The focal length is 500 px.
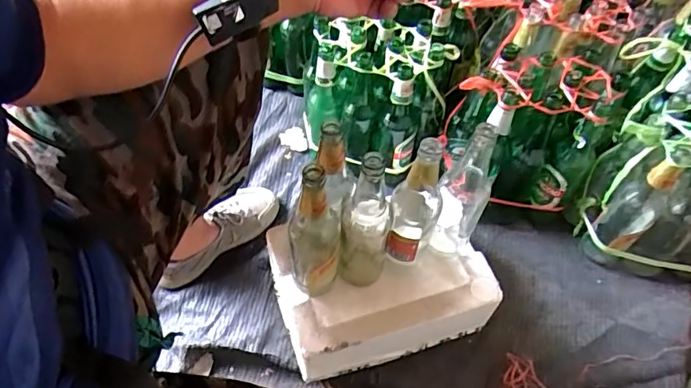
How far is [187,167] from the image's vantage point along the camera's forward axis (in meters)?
0.571

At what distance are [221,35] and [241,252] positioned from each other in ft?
1.727

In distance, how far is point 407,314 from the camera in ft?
2.421

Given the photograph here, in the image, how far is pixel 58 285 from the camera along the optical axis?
0.321m

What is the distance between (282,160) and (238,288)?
0.295 meters

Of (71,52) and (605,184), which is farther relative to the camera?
(605,184)

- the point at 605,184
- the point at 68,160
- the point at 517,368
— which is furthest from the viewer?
the point at 605,184

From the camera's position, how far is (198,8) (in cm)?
44.7

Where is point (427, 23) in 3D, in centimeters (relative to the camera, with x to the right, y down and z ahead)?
(13.4, -28.3, 88.1)

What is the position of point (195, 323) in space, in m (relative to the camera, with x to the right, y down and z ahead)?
(-0.261, 0.225, 0.841)

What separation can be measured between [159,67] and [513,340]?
0.691 metres

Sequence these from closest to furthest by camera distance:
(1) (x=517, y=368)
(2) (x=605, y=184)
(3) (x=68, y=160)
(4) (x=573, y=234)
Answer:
(3) (x=68, y=160), (1) (x=517, y=368), (2) (x=605, y=184), (4) (x=573, y=234)

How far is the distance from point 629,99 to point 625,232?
10.95 inches

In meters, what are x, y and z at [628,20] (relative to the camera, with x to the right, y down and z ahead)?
(0.484, -0.296, 0.930)

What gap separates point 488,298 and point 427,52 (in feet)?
1.338

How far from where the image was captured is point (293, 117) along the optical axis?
43.34 inches

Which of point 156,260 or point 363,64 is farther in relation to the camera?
point 363,64

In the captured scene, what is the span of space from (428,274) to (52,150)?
1.762 feet

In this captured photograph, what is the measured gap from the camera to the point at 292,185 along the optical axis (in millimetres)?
1019

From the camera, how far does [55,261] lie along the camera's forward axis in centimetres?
32.6

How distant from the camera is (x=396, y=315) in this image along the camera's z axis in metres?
0.733

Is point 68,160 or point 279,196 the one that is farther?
point 279,196

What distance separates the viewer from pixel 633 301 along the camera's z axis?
0.898m
